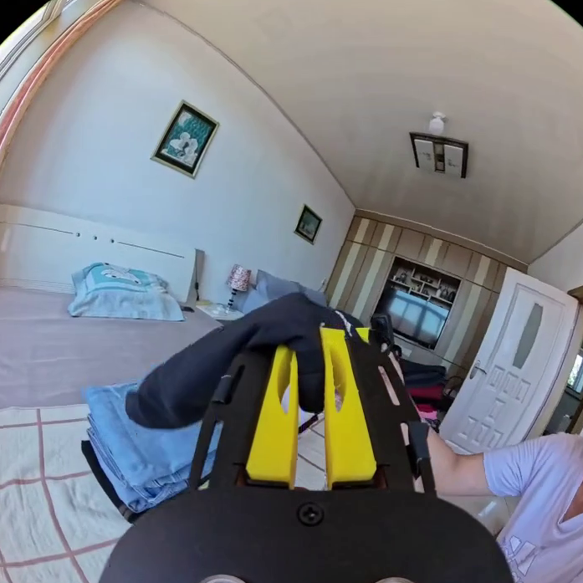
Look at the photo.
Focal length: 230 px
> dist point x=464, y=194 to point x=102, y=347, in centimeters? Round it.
416 centimeters
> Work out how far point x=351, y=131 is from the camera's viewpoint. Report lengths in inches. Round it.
103 inches
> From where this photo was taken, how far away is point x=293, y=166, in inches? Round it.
133 inches
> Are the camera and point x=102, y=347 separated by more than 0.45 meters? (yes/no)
yes
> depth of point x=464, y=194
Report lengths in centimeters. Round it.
266 centimeters
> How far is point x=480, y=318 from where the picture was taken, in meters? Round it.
3.39 meters
